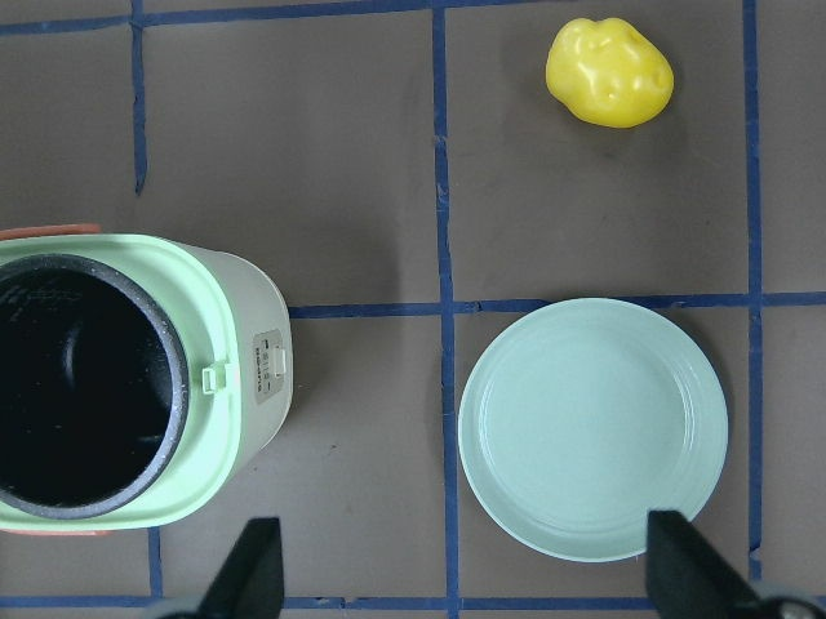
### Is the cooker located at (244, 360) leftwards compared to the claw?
Yes

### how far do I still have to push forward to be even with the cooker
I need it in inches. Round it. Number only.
7

